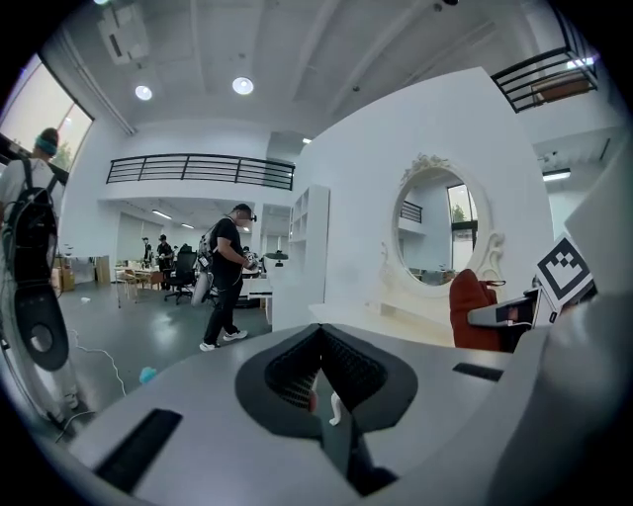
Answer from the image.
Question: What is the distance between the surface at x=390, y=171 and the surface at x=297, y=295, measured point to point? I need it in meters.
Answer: It comes to 1.39 meters.

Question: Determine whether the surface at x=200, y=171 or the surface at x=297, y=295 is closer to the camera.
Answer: Looks like the surface at x=297, y=295.

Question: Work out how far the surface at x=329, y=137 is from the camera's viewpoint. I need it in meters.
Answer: About 1.84 meters from the camera.

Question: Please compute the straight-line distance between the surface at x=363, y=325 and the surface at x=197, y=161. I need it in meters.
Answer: My estimate is 4.80 meters.

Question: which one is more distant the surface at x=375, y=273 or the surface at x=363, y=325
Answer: It would be the surface at x=375, y=273.

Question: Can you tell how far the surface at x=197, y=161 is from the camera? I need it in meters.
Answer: 2.87 meters from the camera.

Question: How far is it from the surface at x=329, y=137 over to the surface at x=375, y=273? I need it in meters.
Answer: It comes to 2.00 meters.

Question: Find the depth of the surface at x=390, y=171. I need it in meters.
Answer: 0.86 meters.

